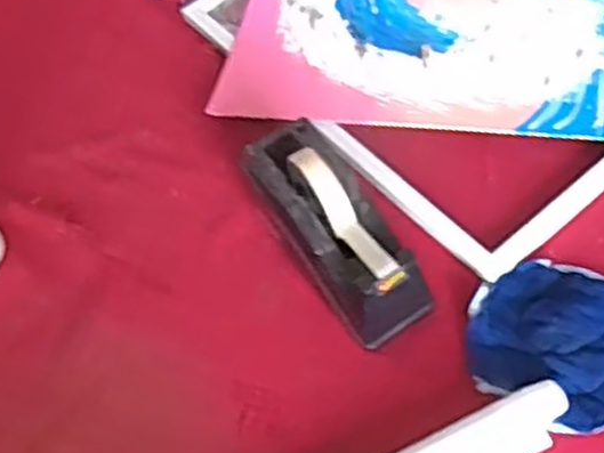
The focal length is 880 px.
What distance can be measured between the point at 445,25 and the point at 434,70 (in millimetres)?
79

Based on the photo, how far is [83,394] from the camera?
79.6 centimetres

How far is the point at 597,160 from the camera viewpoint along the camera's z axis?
0.858 meters

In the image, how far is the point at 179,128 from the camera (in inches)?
37.28

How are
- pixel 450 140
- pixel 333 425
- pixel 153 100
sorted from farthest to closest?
pixel 153 100 > pixel 450 140 > pixel 333 425

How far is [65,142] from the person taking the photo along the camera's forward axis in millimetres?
960

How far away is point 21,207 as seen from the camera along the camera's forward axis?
0.925 m

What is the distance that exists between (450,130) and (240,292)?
0.859ft

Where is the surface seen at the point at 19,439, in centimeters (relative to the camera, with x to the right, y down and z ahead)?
(-22.5, 17.2, 78.4)

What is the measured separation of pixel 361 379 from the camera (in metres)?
0.767

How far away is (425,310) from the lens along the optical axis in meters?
0.784

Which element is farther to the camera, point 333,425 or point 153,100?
point 153,100

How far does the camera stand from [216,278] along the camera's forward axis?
82.7cm

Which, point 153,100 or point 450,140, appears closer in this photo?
point 450,140

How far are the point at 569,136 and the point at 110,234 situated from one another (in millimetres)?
458

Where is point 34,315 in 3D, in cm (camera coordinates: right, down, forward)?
(-23.6, 7.8, 85.7)

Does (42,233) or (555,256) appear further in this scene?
(42,233)

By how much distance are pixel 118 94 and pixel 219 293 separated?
0.977ft

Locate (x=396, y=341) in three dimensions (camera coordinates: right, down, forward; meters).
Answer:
(0.085, 0.100, 0.776)

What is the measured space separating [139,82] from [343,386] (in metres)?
0.431

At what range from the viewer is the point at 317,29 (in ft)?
3.265

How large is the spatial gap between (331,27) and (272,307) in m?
0.358

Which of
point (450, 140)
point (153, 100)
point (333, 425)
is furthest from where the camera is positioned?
point (153, 100)
